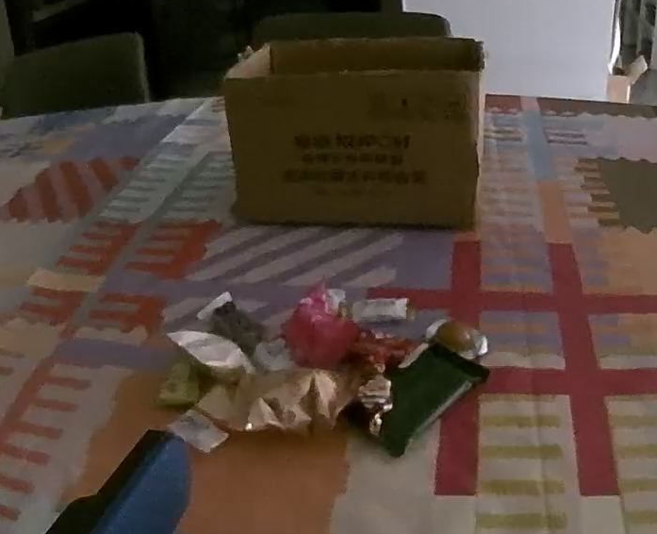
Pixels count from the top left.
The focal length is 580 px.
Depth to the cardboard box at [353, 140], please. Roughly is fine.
approx. 50 cm

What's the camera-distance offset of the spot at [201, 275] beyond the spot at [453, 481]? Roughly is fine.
approx. 20 cm

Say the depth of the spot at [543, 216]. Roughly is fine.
approx. 54 cm

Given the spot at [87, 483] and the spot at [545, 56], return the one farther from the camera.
the spot at [545, 56]

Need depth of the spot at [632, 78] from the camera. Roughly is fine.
approx. 184 cm

